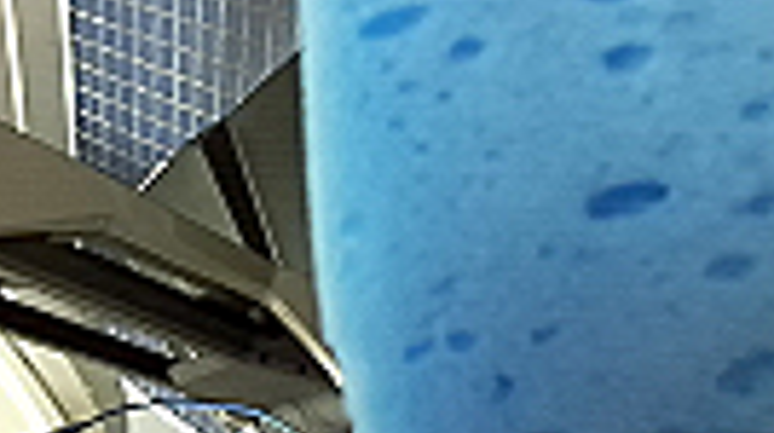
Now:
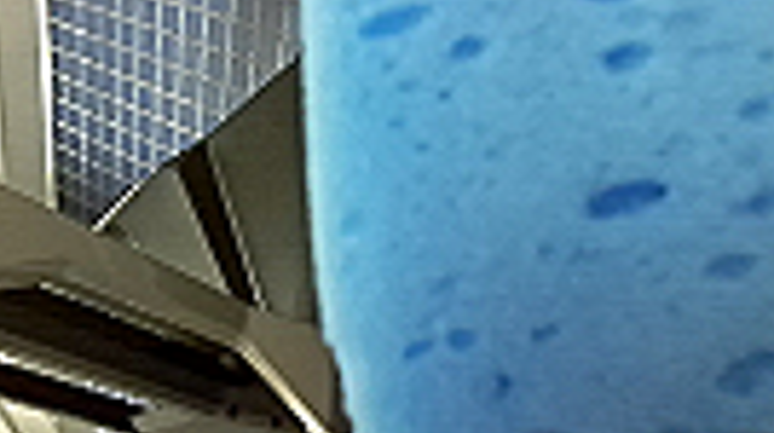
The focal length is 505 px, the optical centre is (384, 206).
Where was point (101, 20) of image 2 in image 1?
[118, 8]
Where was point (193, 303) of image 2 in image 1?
[224, 258]
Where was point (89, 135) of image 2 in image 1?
[110, 122]
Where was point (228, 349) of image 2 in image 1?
[256, 303]
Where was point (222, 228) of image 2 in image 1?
[245, 207]
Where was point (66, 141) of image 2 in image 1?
[89, 129]
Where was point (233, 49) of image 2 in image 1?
[250, 34]
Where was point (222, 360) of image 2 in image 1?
[251, 314]
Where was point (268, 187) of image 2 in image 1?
[288, 161]
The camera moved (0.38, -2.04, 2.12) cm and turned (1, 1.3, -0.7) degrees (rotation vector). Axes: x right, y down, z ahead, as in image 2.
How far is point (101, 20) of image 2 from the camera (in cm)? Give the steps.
Same point in image 1: (118, 8)
Lens distortion: small
Corrected for the turn = (118, 8) rotated by (-1, -1.3, 0.7) degrees = (107, 12)
Parallax in y = 12 - 20 = -8 px, too small to triangulate
Estimated depth ≈ 93.6 cm
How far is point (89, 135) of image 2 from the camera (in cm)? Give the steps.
Same point in image 1: (110, 122)
Lens distortion: small
Corrected for the turn = (110, 122) rotated by (-1, -1.3, 0.7) degrees = (97, 127)
Parallax in x = 97 - 89 = 8 px, too small to triangulate
Estimated depth ≈ 105.0 cm
